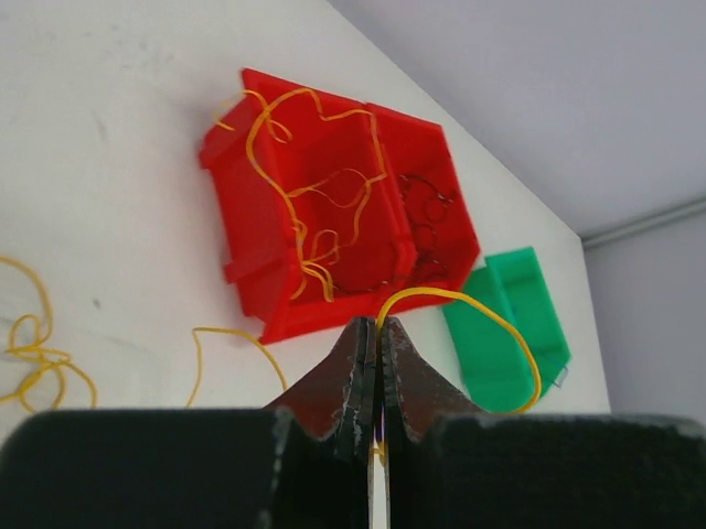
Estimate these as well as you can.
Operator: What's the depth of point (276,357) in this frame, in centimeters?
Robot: 36.2
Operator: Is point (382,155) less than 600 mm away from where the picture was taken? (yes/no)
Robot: yes
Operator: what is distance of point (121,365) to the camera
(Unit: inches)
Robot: 11.4
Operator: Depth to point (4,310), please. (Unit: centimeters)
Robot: 25.9
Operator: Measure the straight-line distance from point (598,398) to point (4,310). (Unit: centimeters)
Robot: 78.8
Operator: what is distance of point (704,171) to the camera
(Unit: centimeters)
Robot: 77.3
